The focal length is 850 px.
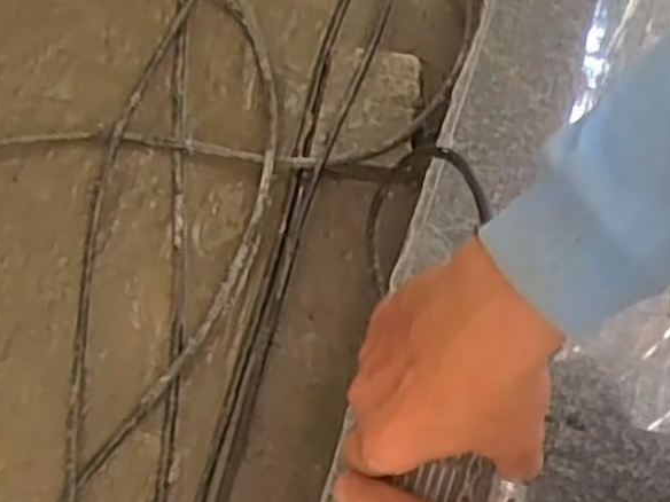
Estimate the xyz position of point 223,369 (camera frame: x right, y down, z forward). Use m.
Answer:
(-0.101, 0.107, 0.769)

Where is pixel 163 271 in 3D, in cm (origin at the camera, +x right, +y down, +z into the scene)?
(-16.1, 1.9, 80.2)

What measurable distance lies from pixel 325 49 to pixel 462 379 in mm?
611

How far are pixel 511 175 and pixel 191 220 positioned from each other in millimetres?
333

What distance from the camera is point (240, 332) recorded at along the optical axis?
2.575 feet

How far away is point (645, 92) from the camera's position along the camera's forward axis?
11.78 inches

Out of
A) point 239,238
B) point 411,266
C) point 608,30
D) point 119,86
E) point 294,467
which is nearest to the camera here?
point 411,266

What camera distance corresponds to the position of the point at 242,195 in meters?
0.839

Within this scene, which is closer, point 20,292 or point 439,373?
point 439,373

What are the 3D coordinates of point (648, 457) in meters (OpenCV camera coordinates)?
(0.202, 0.133, 0.536)

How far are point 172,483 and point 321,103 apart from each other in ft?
1.280

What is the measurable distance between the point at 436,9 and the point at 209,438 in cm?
50.7

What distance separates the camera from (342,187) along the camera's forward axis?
83.4 centimetres

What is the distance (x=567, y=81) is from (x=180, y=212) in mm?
383

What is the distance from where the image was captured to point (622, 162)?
0.297 m

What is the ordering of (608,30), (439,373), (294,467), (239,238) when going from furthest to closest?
(239,238) → (294,467) → (608,30) → (439,373)

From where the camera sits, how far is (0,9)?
933mm

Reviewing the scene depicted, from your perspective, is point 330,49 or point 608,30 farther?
point 330,49

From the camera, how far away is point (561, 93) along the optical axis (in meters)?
0.645

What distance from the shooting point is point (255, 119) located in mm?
876

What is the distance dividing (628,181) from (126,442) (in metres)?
0.556

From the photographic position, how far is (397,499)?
0.388 m

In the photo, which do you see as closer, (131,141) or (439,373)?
(439,373)
